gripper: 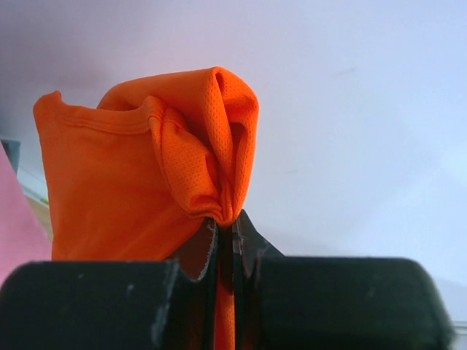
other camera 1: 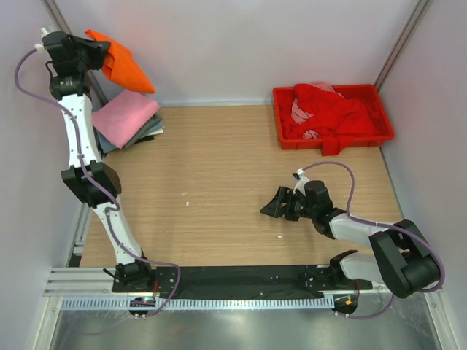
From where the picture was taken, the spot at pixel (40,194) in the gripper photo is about 46 centimeters away.
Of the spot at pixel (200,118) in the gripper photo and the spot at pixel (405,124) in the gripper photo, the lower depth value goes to the spot at pixel (200,118) in the gripper photo.
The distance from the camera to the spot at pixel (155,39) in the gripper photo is 24 centimeters.
